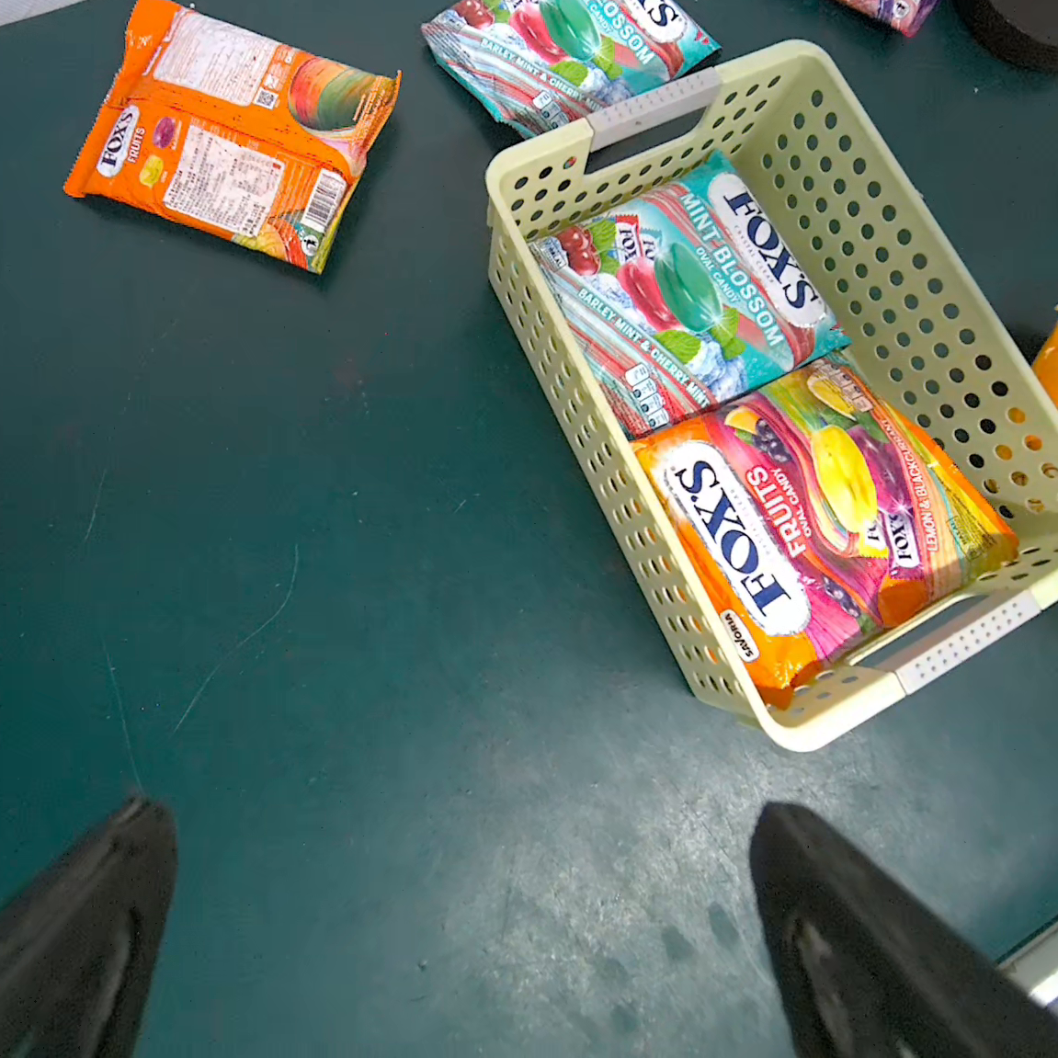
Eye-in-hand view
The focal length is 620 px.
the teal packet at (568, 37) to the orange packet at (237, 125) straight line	21.9 centimeters.
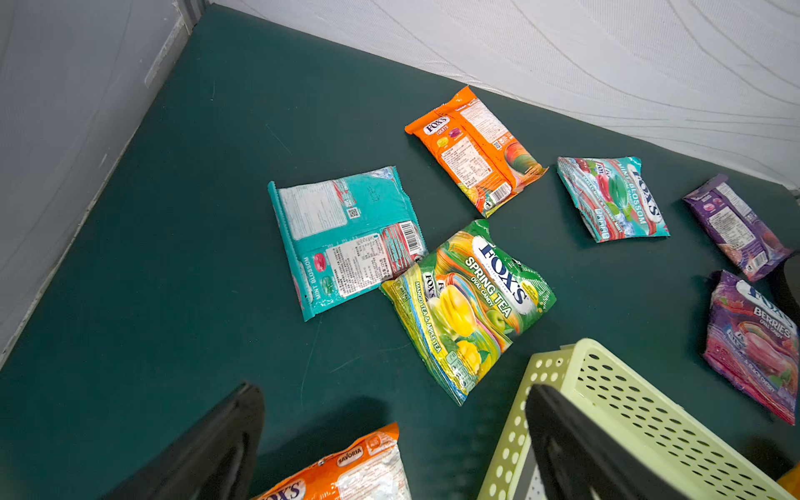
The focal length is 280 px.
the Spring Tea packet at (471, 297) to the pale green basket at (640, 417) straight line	19.3 centimeters.
